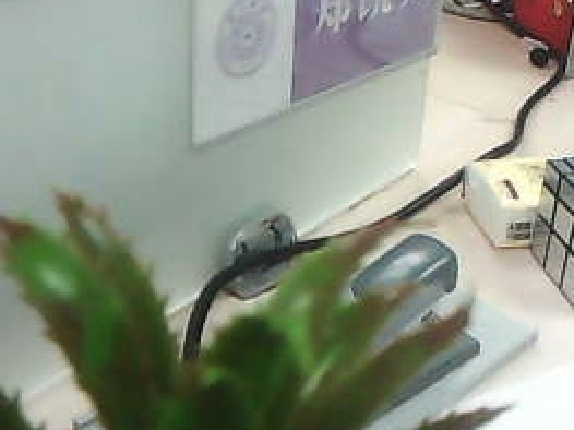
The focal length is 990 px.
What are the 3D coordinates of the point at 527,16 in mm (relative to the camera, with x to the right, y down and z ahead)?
(194, -162, 784)

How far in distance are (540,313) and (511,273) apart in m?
0.033

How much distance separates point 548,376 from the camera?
428 millimetres

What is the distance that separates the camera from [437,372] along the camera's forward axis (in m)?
0.418

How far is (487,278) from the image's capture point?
0.492 metres

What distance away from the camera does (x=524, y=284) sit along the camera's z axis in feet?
1.607

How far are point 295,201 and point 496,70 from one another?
29.4 cm

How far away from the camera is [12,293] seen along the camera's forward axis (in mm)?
388

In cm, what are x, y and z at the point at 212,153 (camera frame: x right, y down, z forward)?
(-3.1, -2.6, 43.5)

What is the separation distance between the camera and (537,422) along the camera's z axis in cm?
40.4

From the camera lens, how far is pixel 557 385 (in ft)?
1.386

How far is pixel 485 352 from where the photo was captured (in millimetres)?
435

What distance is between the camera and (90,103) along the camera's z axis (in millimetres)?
375

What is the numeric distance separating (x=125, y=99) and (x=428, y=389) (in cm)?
17.0

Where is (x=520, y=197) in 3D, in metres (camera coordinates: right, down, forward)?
(0.122, -0.009, 0.511)

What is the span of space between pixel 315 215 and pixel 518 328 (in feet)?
0.411
